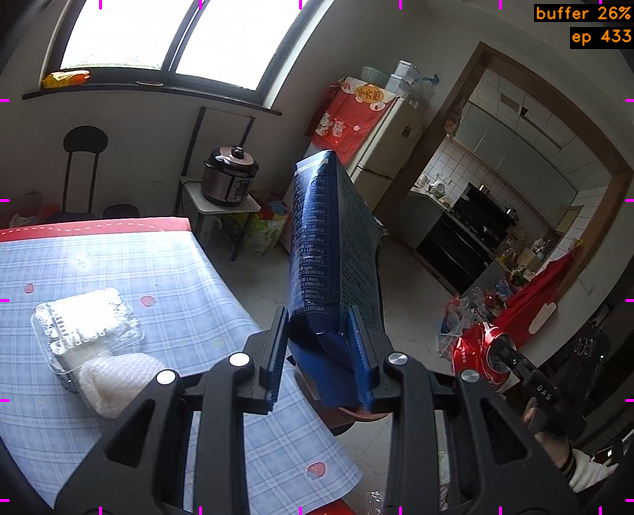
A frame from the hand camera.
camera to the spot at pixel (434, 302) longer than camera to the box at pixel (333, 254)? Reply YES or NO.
YES
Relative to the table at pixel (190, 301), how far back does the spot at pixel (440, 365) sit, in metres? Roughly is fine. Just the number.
1.3
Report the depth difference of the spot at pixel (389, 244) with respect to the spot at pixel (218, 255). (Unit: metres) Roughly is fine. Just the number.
1.6
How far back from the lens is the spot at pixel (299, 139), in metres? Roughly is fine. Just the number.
1.7
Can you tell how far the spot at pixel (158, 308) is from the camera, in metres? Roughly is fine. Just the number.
0.3
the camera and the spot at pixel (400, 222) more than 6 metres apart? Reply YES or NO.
NO
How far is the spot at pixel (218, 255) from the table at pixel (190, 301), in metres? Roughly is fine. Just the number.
1.2
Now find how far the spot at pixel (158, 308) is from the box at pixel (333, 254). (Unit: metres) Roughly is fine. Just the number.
0.4
